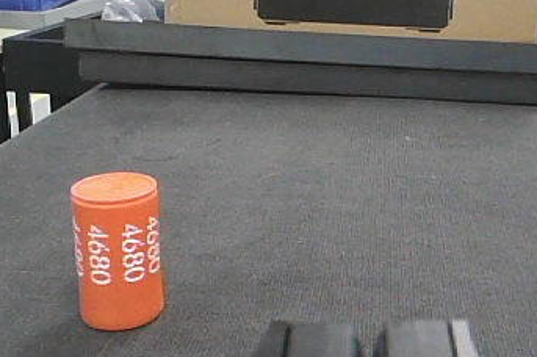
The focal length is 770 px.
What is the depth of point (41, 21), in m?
1.43
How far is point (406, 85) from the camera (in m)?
0.91
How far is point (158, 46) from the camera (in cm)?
90.5
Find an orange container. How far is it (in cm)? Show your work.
Position in the image: (116, 205)
Edges: (113, 172), (121, 329)
Size in pixels = √((121 - 113)² + (329 - 172)²) = 157 px
Real size ≈ 8.4 cm
Depth = focal length × real size / size in pixels = 770 × 8.4 / 157 = 41.2 cm
